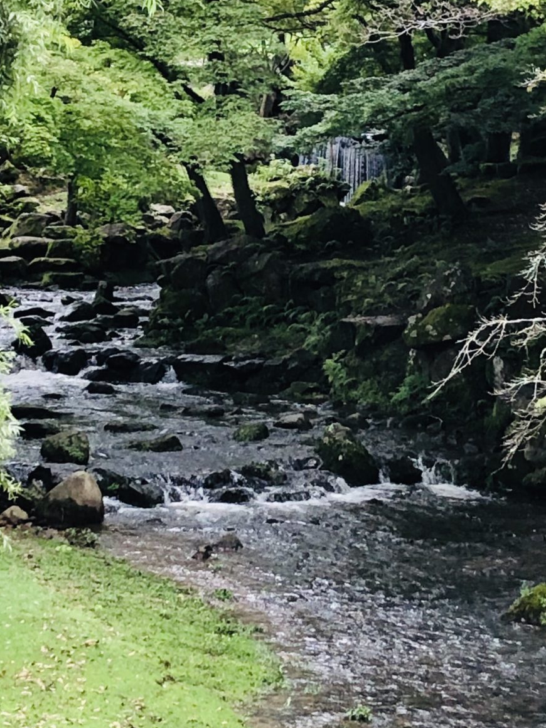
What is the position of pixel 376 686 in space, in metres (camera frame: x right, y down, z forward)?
(1.06, 3.26, 12.47)

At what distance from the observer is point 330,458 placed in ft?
66.7

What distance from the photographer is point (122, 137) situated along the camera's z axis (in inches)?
888

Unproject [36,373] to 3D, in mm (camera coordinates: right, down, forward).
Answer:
(-5259, 178, 26747)

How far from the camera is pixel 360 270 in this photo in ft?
89.7

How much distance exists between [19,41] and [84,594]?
8.85m

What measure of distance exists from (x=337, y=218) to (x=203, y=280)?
3.76 metres

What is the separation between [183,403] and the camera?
80.2 ft

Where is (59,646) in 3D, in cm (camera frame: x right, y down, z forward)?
(-206, 270, 1191)

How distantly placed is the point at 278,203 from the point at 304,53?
5297 millimetres

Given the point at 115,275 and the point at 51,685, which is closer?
the point at 51,685

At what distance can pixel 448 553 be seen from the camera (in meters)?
17.0

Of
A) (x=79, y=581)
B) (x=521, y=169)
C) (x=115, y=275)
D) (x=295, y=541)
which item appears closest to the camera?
(x=79, y=581)

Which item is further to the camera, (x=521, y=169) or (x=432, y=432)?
(x=521, y=169)

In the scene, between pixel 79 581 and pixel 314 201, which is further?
pixel 314 201

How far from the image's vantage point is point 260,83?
24.4 meters

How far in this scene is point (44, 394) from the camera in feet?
81.6

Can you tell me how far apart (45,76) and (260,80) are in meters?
6.64

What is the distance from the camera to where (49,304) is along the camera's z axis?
3339 cm

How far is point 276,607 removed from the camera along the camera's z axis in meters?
14.6

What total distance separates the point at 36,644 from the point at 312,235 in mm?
19213

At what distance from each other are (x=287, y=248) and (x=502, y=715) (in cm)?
1901

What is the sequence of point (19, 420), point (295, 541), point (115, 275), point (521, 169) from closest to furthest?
point (295, 541), point (19, 420), point (521, 169), point (115, 275)
